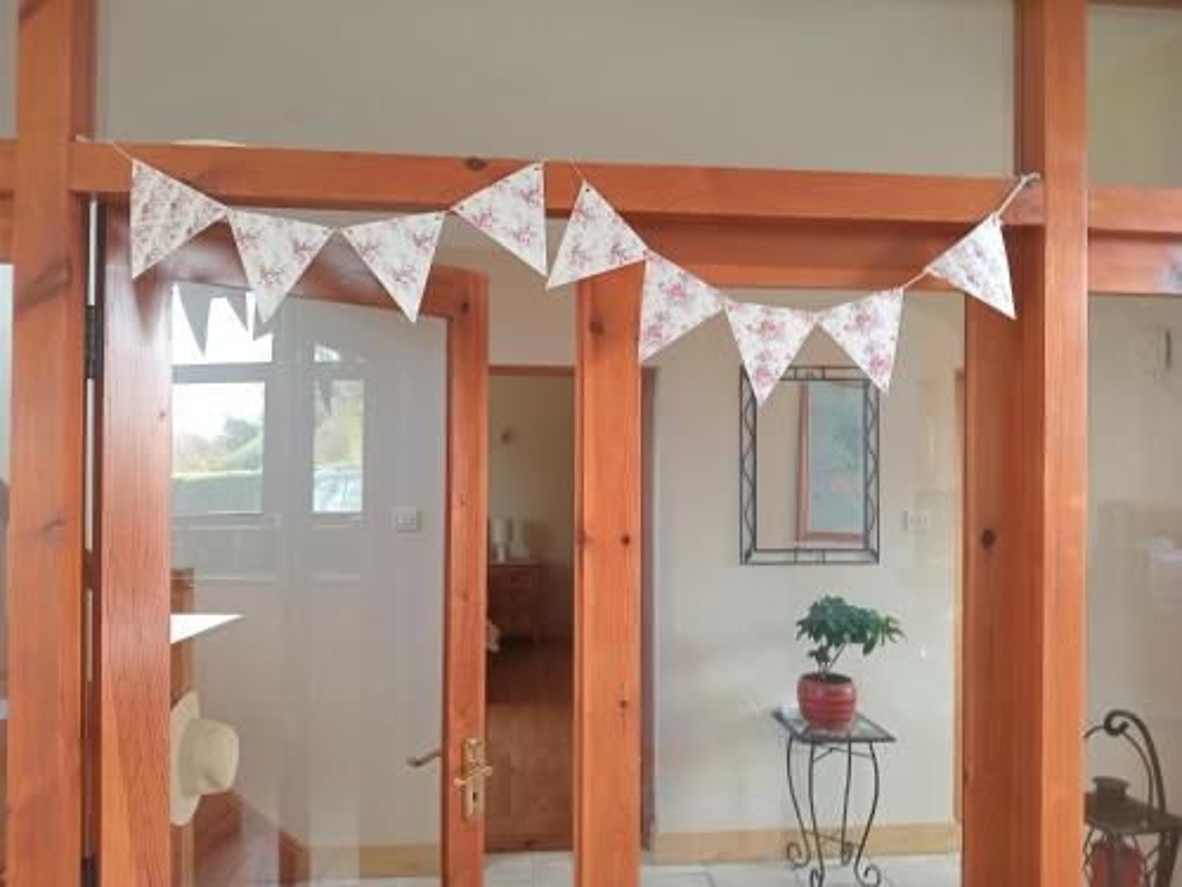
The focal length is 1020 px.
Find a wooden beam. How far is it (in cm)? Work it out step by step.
Position in the image: (563, 185)
Edge pixels: (74, 164), (1038, 199)
Apparent size = sqrt((1038 - 74)^2 + (199 - 164)^2) = 965 px
Physical size: about 188.2 cm
Distance from the camera = focal length * physical size / apparent size = 1020 * 188.2 / 965 = 198.9 cm
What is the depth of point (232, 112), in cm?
215.5
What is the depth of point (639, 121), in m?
2.286
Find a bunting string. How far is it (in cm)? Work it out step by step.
Position in the image: (575, 263)
Edge pixels: (135, 221), (1015, 313)
Apparent size = sqrt((1015 - 135)^2 + (313 - 221)^2) = 885 px
Physical size: about 172.3 cm
Distance from the camera = focal length * physical size / apparent size = 1020 * 172.3 / 885 = 198.6 cm
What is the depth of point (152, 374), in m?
1.994
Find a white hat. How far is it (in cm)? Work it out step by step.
Position in the image: (199, 758)
Edge pixels: (187, 821), (195, 694)
Apparent size = sqrt((195 - 187)^2 + (821 - 694)^2) = 127 px
Physical size: about 26.6 cm
Distance from the camera = focal length * physical size / apparent size = 1020 * 26.6 / 127 = 213.6 cm
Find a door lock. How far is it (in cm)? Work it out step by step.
Position in the image: (473, 779)
Edge pixels: (471, 819), (473, 736)
Apparent size = sqrt((473 - 471)^2 + (819 - 736)^2) = 83 px
Physical size: about 19.1 cm
Distance from the camera = focal length * physical size / apparent size = 1020 * 19.1 / 83 = 234.7 cm
